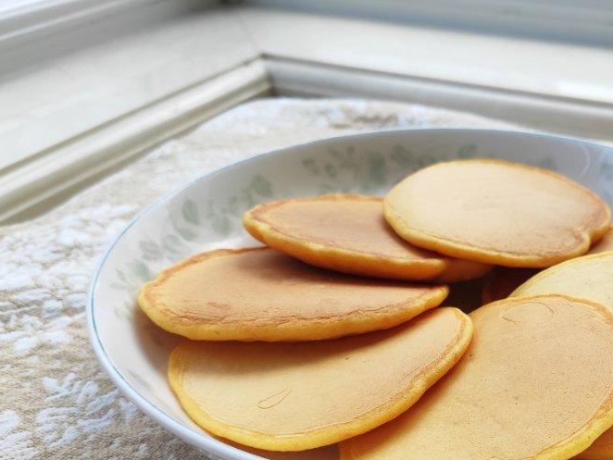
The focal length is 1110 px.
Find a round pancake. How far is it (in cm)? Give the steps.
Location: (275, 298)
Endpoints: (141, 294), (437, 304)
Size in the image = sqrt((437 - 141)^2 + (304 - 294)^2) = 296 px
True size: about 8.4 cm
Distance = focal length * true size / size in the image = 1110 * 8.4 / 296 = 31.5 cm
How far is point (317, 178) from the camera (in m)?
0.412
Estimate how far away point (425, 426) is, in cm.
28.0
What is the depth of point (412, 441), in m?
0.276
